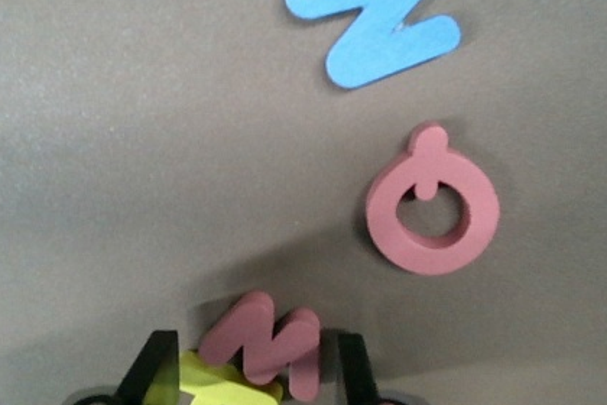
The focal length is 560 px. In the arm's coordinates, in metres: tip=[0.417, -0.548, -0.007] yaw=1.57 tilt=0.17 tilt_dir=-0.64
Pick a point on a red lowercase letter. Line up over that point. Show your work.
Red lowercase letter: pixel (263, 346)
Going straight down, the gripper lands at: (255, 378)
Offset right in the image ≈ 0.004 m
Offset up in the image ≈ 0.015 m
Image right, in the arm's axes = (cos(yaw), sin(yaw)) = (cos(1.57), sin(1.57)) = (0.001, 1.000)
Image up, in the arm's axes = (-sin(yaw), cos(yaw)) = (-1.000, 0.001)
Move = offset right · image right + offset up · image up = 0.004 · (0.001, 1.000) + 0.015 · (-1.000, 0.001) = (-0.015, 0.004) m
Target = tip + move = (0.417, -0.548) + (-0.015, 0.004) = (0.402, -0.544) m
Length of the move = √((-0.015)² + 0.004²) = 0.016 m
Lined up before the move (within 0.02 m)? 0.016 < 0.02, so yes
